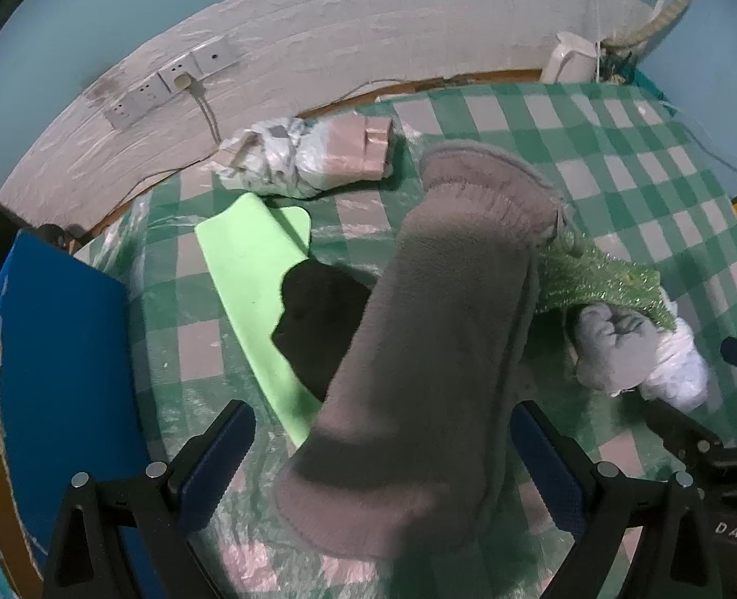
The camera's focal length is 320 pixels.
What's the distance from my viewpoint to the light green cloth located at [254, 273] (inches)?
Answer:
7.4
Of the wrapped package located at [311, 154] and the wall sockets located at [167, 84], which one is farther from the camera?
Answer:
wall sockets
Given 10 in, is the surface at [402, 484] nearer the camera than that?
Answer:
yes
